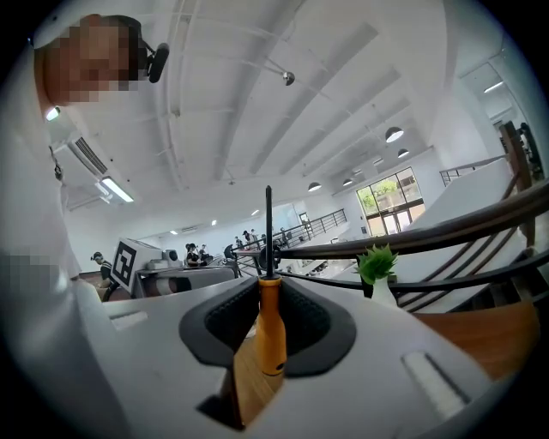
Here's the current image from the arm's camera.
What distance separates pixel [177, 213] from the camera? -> roughly 14.4 ft
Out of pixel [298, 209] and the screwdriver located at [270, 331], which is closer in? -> the screwdriver located at [270, 331]
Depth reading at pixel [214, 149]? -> roughly 10.8 ft
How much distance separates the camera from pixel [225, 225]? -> roughly 18.5 ft
